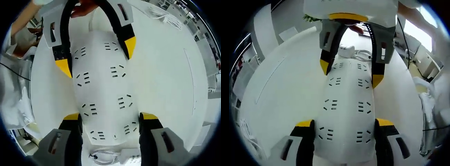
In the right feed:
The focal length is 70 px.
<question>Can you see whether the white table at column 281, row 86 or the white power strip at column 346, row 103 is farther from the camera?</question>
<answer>The more distant is the white table.</answer>
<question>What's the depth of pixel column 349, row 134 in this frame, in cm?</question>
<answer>7.5 cm, roughly.</answer>
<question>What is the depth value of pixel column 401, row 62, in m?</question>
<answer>Depth: 0.231 m.</answer>
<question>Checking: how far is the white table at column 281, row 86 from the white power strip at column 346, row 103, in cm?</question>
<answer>About 21.2 cm apart.</answer>
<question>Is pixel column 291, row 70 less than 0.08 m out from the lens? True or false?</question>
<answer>false</answer>
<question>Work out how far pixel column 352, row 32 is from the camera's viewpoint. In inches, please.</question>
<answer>17.7 in.</answer>
